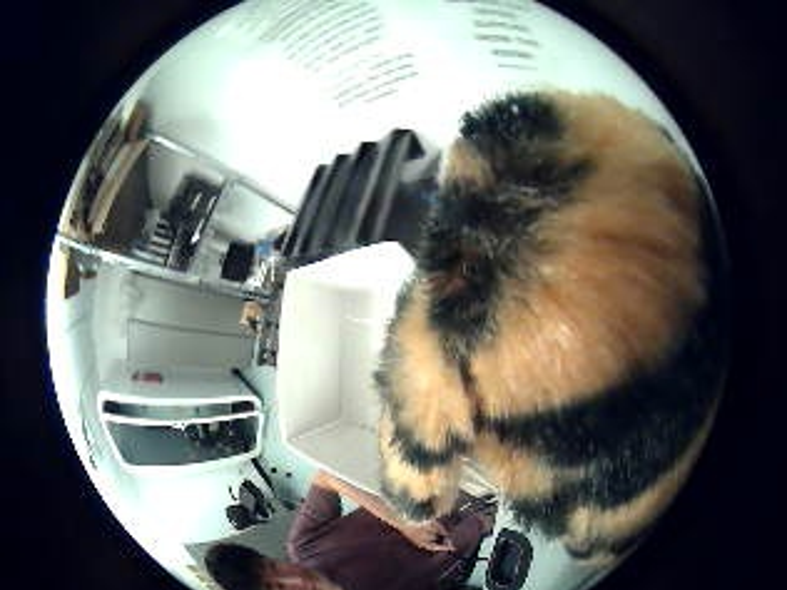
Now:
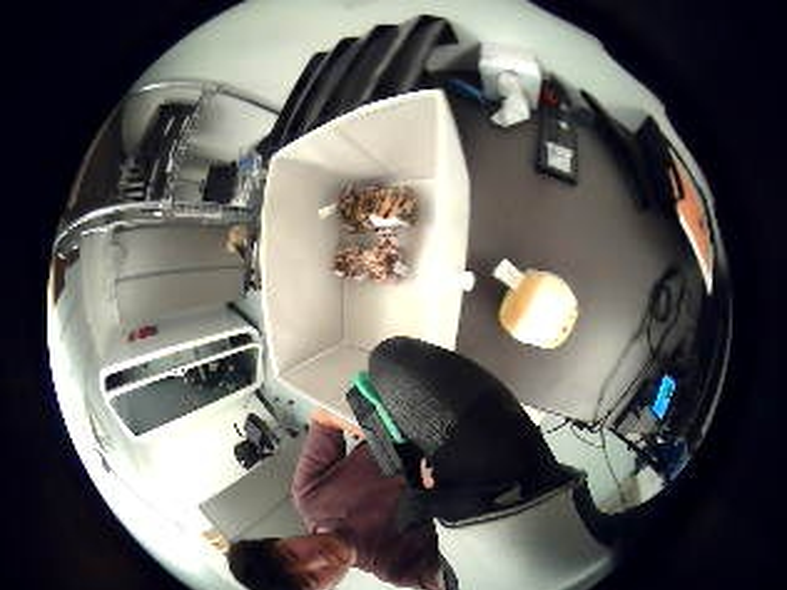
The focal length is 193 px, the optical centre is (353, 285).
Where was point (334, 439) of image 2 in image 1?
[331, 502]
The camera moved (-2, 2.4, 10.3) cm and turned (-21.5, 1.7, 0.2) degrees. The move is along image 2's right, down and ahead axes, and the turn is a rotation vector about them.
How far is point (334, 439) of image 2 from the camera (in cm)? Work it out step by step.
Same point in image 1: (331, 502)
Lens distortion: too large to triangulate
Depth by eye ~ 48.4 cm
